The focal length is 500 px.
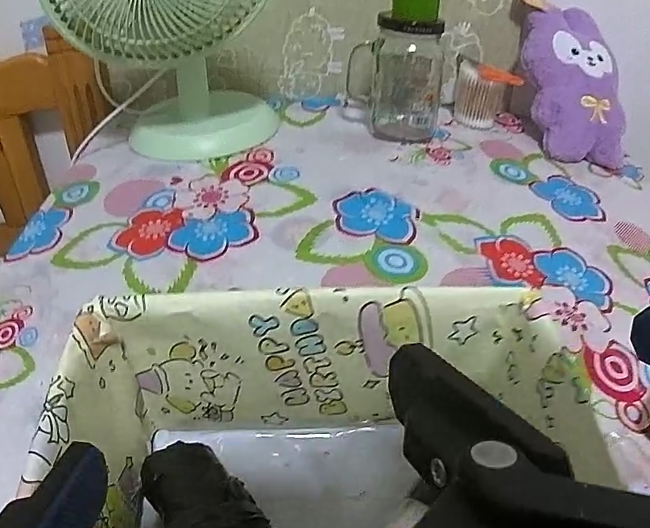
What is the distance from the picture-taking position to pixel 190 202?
0.436m

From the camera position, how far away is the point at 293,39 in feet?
1.988

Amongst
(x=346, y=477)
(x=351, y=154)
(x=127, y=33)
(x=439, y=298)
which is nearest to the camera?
(x=439, y=298)

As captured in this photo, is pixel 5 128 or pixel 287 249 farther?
pixel 5 128

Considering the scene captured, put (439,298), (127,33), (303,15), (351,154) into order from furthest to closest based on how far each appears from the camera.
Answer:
(303,15) > (351,154) > (127,33) > (439,298)

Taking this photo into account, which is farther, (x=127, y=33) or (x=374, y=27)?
(x=374, y=27)

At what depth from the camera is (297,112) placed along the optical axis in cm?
61.0

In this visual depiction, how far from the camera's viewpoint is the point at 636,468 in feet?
0.788

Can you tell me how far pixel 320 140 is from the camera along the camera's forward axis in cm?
54.5

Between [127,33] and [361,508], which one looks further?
[127,33]

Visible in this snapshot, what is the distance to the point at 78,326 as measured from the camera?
17.8 centimetres

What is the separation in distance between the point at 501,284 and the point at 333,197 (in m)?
0.169

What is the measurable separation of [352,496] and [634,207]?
464 mm

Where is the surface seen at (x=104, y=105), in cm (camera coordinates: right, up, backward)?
(-29.7, 22.6, -61.1)

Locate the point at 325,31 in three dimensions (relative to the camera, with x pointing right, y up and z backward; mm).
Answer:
(4, 306, -602)

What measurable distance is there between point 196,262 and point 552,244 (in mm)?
303

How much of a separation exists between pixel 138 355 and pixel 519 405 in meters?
0.168

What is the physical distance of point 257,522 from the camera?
0.595 ft

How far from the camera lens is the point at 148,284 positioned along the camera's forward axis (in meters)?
0.348

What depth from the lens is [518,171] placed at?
1.694 feet

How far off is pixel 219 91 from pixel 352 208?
294 millimetres

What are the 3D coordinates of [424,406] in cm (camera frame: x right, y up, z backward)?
(2.0, -2.8, -9.5)

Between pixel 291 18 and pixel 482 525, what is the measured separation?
64.1 cm
